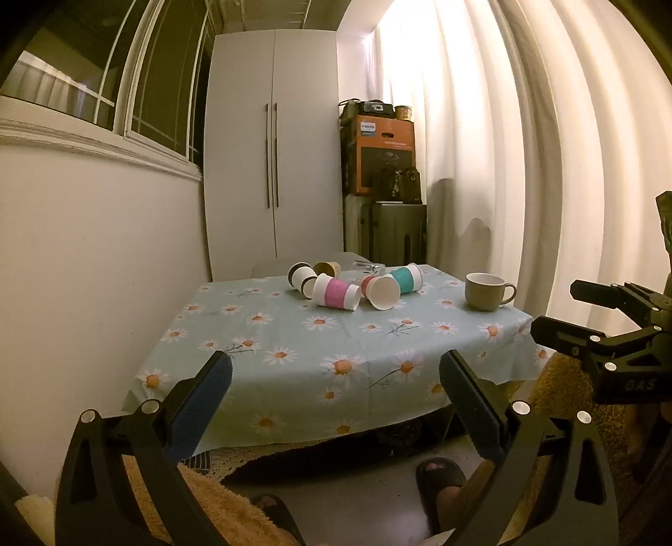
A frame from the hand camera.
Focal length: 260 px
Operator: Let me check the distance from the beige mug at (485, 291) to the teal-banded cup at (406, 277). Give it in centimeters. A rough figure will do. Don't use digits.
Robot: Twenty centimetres.
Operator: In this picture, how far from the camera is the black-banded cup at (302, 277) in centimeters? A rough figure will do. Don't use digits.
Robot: Sixty-four centimetres.
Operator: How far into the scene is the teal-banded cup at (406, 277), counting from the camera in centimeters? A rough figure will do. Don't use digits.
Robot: Sixty-two centimetres.
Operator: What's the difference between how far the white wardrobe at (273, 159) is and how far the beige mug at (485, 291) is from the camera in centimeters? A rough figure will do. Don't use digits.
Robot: One hundred fifteen centimetres.
